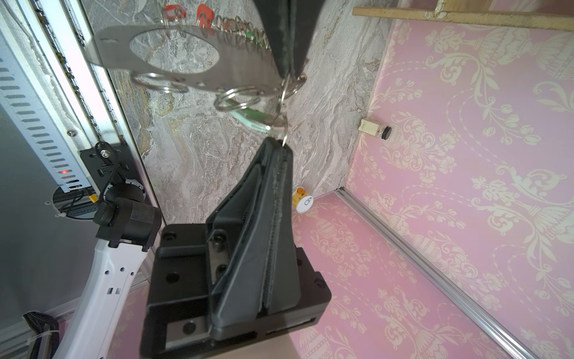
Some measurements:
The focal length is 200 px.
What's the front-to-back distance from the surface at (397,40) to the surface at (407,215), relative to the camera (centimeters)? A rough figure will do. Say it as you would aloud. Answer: Eleven centimetres.
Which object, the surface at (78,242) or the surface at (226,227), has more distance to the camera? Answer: The surface at (78,242).
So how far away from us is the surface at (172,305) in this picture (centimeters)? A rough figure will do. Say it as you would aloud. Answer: Ten centimetres.
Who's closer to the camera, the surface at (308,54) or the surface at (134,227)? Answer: The surface at (134,227).
